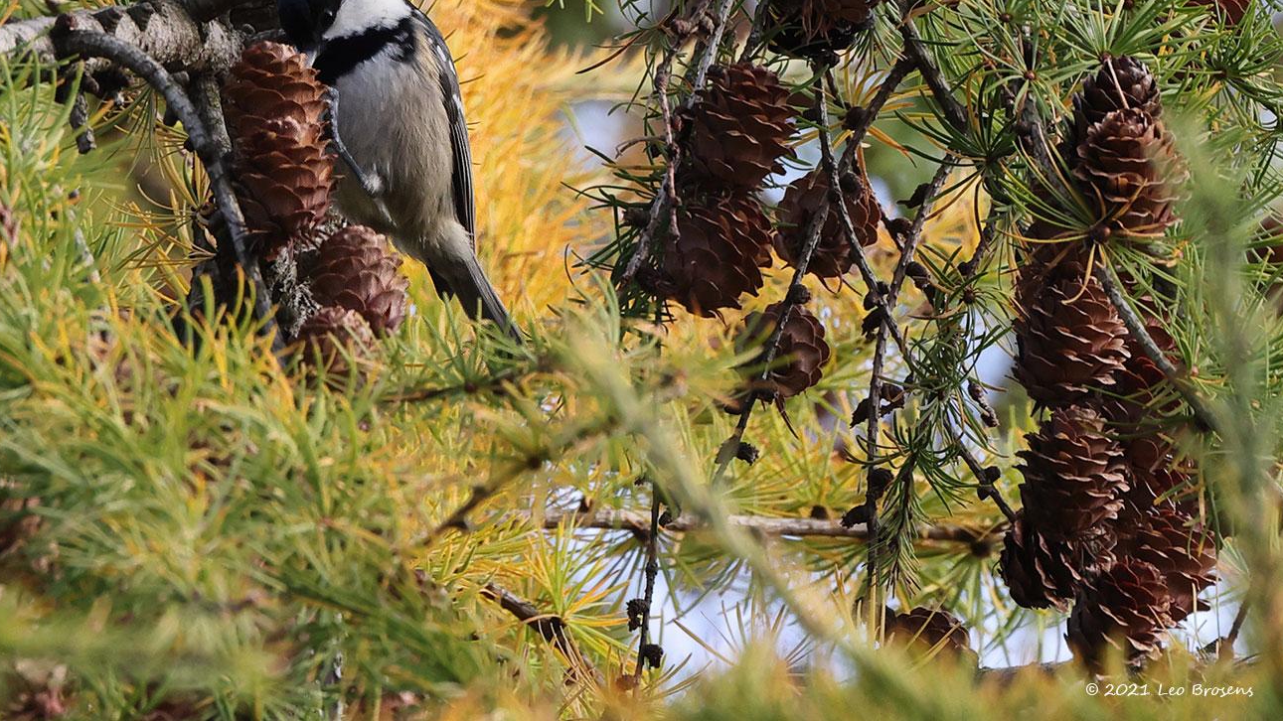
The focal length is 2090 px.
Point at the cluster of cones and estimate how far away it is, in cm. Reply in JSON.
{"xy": [1105, 405], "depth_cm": 47.0}
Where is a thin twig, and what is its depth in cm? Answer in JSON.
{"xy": [193, 135], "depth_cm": 44.1}
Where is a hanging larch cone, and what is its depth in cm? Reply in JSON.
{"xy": [279, 142], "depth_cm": 44.6}
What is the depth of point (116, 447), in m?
0.362
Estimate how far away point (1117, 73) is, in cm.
44.6
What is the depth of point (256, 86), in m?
0.453
